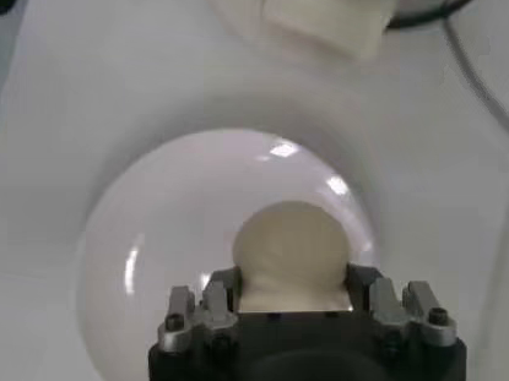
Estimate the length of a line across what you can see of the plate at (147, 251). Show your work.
Actual size ≈ 29.6 cm
Edge pixels: (79, 321), (330, 167)
Apparent size = √((330 − 79)² + (321 − 167)²) = 294 px
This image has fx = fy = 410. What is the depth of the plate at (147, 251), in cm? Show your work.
Distance from the camera = focal length × actual size / apparent size = 410 × 29.6 / 294 = 41.3 cm
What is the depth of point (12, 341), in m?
0.397
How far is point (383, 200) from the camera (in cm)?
48.6
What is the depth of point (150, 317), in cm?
42.3
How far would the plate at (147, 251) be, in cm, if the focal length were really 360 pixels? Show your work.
Distance from the camera = focal length × actual size / apparent size = 360 × 29.6 / 294 = 36.2 cm
